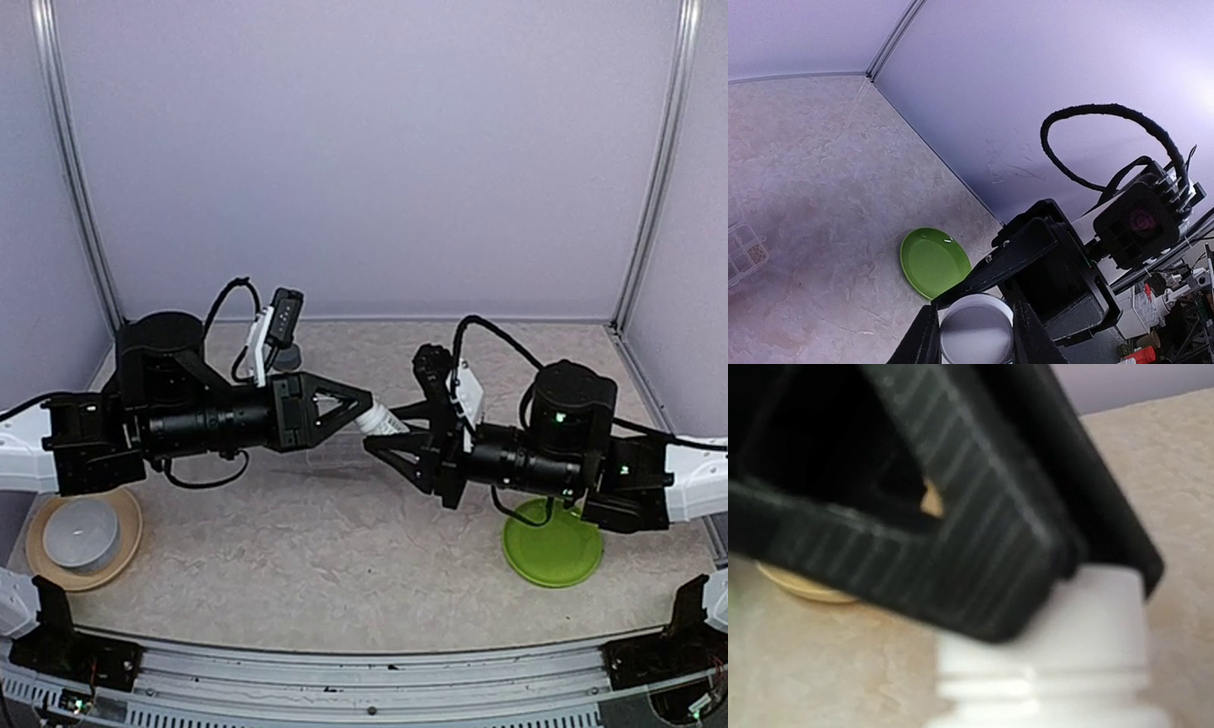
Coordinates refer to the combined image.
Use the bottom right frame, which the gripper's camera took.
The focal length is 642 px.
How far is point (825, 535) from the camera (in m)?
0.076
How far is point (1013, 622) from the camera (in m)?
0.068
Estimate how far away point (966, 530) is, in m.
0.070
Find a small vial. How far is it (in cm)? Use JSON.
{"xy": [1047, 714], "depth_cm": 6.8}
